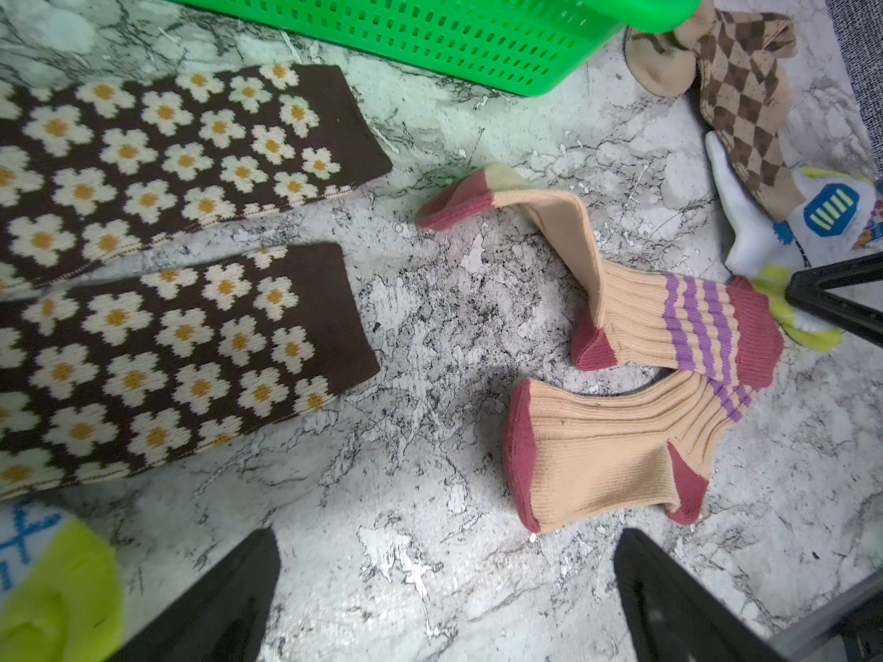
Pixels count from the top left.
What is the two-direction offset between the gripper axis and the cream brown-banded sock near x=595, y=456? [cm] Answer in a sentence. In the gripper frame, pointing the fingers straight at the cream brown-banded sock near x=595, y=456 calls for a shift of 9.6 cm to the right and 7.6 cm down.
